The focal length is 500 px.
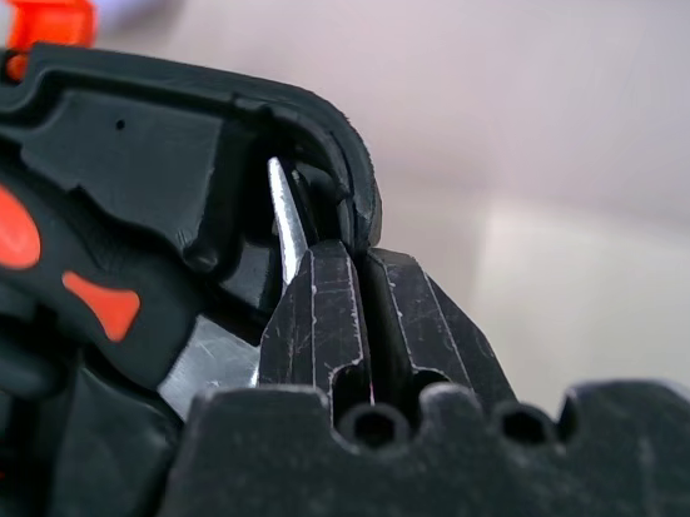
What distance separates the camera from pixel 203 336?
124 millimetres

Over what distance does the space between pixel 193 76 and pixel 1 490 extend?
4.94 inches

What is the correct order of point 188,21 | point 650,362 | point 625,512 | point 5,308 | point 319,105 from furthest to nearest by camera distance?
point 188,21, point 650,362, point 5,308, point 319,105, point 625,512

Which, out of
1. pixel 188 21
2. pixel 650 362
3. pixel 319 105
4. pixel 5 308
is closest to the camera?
pixel 319 105

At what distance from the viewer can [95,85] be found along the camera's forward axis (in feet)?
0.435

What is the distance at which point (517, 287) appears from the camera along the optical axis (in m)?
0.177

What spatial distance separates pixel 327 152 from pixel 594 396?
0.077 meters

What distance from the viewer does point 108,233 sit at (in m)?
0.130

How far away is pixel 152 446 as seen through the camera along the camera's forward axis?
130 millimetres

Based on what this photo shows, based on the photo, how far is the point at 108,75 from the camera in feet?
0.416

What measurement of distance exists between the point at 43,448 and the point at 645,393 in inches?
5.92

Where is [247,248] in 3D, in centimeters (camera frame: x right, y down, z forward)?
(-2.7, -0.3, 13.4)

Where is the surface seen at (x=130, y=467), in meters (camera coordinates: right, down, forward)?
(-0.058, 0.056, 0.132)

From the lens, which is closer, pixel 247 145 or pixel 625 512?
pixel 625 512

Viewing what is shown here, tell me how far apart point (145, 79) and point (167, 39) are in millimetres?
171

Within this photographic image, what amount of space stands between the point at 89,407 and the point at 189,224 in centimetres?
5.9

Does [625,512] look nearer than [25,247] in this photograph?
Yes

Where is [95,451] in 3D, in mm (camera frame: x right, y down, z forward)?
(-69, 53, 134)

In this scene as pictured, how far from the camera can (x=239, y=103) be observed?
4.75 inches

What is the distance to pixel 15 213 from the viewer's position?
13.0 centimetres

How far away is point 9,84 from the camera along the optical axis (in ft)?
0.453
